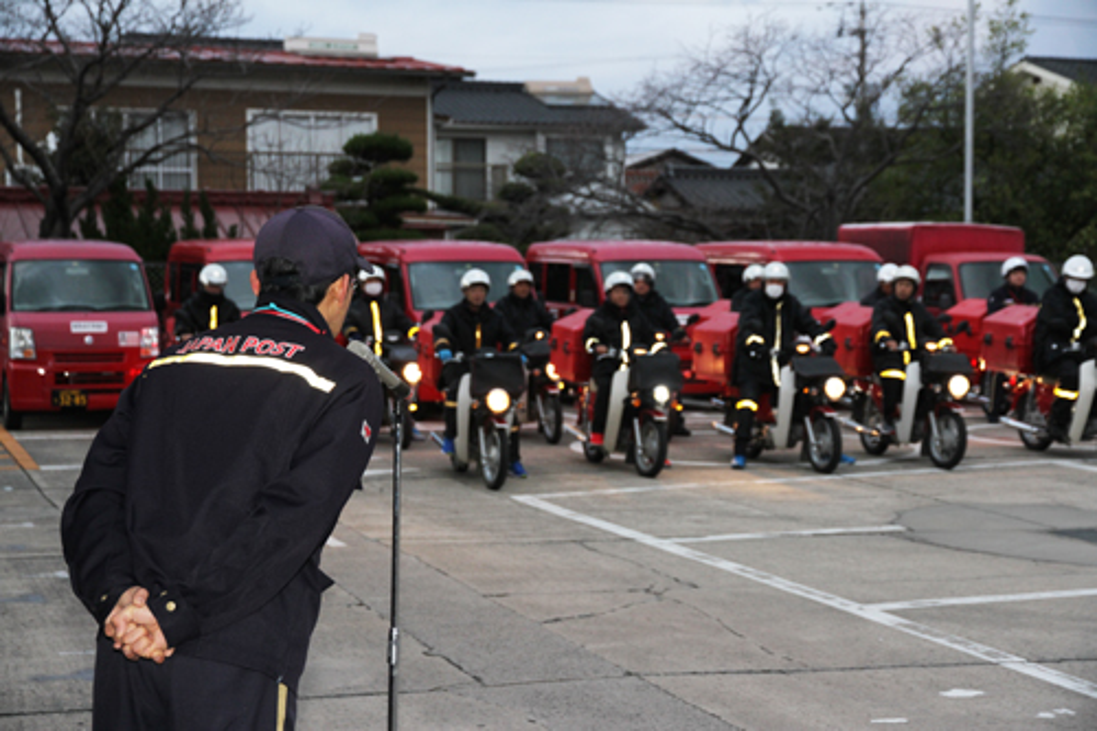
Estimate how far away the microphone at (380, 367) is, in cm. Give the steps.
Edge pixels: (350, 341), (407, 396)
Physical span across the line of sight ≈ 21.0 cm
Span in pixels = √((407 − 350)² + (396 − 341)²) = 79 px
Focal length ≈ 1440 px
Depth = focal length × physical span ÷ span in pixels = 1440 × 21.0 ÷ 79 = 382.8 cm
